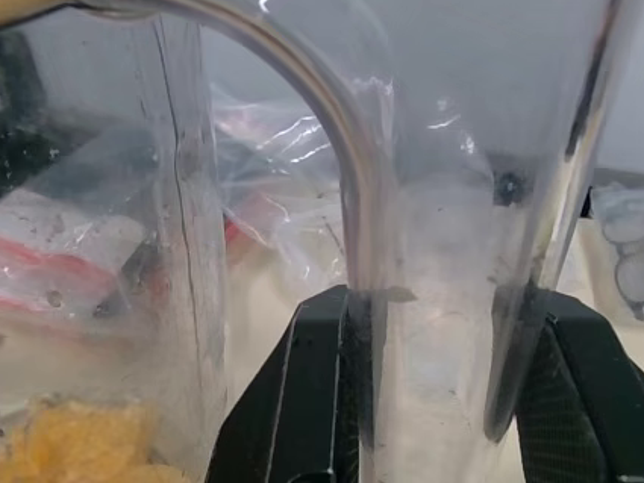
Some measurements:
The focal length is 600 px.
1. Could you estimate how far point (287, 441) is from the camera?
about 6.0 cm
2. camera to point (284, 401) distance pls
about 6.5 cm
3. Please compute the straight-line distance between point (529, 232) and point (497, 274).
about 0.6 cm
